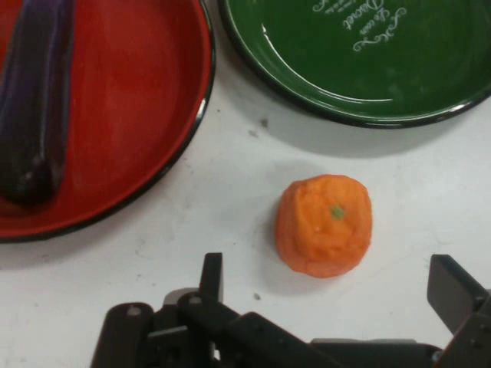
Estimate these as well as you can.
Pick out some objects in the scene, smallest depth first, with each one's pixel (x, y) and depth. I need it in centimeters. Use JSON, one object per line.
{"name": "purple eggplant", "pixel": [35, 84], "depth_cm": 29.8}
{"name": "red plate", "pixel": [143, 70], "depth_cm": 33.7}
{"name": "green plate", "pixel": [387, 64], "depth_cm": 34.0}

